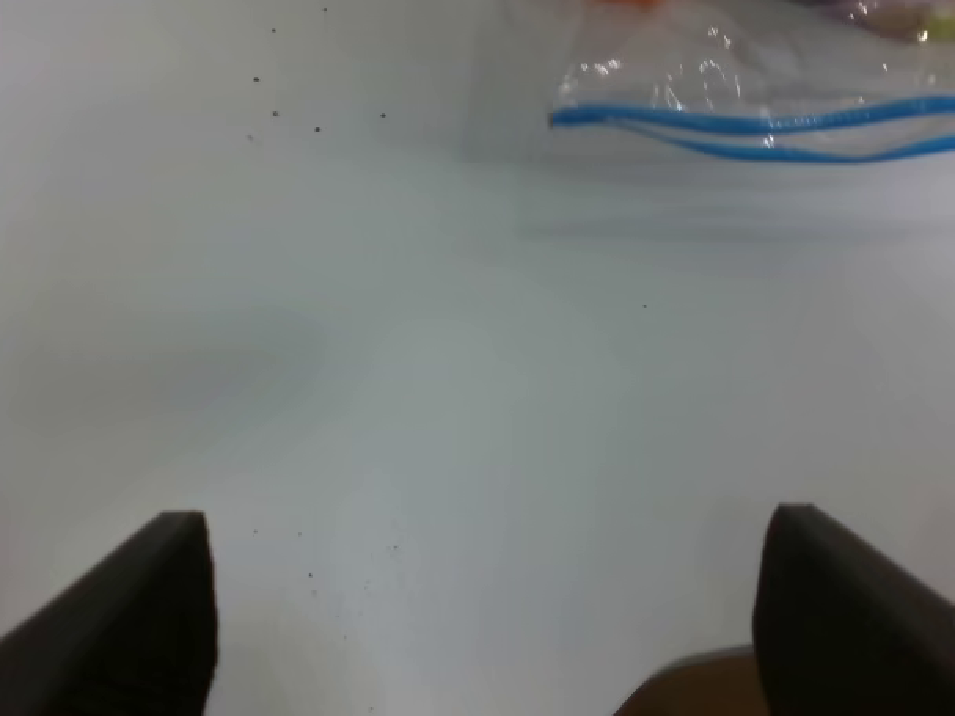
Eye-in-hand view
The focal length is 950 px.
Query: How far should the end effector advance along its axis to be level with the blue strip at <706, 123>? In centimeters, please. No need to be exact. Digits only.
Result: 37
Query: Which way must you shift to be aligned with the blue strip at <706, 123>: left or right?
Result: right
